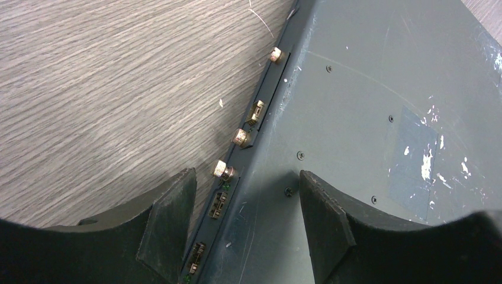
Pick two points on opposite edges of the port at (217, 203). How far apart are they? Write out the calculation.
Actual span: about 1.5 cm
Opposite edges: (212, 218), (222, 192)
Span in pixels = sqrt((222 - 212)^2 + (218 - 192)^2) = 28 px
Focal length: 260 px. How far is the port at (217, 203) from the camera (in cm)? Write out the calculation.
Depth = focal length * actual span / span in pixels = 260 * 1.5 / 28 = 13.9 cm
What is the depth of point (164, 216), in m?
0.094
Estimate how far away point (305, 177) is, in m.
0.129
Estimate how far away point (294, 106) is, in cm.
16.1
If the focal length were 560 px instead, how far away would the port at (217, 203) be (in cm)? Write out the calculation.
Depth = focal length * actual span / span in pixels = 560 * 1.5 / 28 = 30.0 cm
